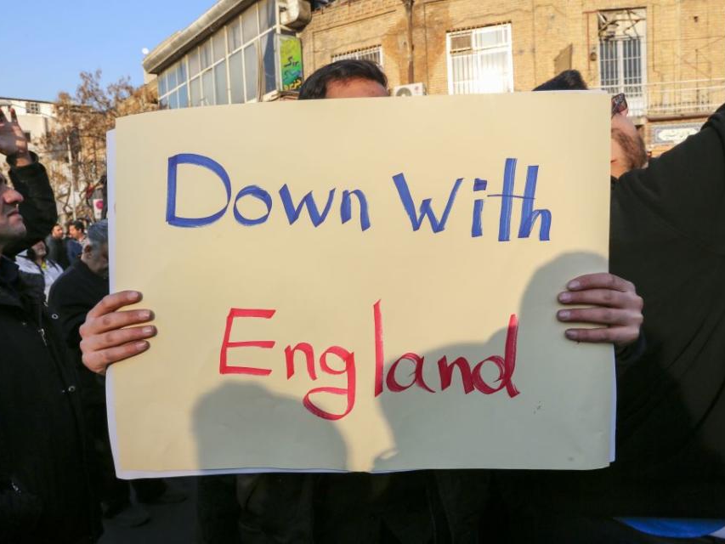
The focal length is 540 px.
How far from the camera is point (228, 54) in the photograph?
833 inches

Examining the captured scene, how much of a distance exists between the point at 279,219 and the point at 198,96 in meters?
24.6

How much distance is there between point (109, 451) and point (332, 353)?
3415mm

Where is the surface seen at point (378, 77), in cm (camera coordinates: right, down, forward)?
(4, -53, 147)

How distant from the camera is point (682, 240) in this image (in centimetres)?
104

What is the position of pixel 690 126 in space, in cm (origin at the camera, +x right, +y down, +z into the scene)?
(963, -428, 1603)

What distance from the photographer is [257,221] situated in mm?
1000

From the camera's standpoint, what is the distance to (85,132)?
22707 millimetres

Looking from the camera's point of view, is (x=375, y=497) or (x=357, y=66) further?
(x=357, y=66)

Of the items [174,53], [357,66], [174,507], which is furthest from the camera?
[174,53]

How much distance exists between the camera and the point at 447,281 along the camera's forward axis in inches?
39.0

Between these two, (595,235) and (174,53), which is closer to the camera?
(595,235)

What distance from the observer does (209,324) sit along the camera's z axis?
100 centimetres

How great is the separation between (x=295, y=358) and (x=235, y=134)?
0.43m

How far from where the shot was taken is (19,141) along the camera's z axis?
226 centimetres

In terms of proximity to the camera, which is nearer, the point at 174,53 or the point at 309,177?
the point at 309,177

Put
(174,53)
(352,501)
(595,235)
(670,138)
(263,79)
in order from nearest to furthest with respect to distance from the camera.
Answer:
(595,235)
(352,501)
(670,138)
(263,79)
(174,53)

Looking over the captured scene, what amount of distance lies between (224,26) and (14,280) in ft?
72.7

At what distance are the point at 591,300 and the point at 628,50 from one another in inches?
738

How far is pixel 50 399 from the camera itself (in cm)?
165

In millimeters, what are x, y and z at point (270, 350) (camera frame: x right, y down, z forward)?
(-172, 148, 1001)

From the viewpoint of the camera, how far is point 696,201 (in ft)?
3.34

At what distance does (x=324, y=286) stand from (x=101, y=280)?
121 inches
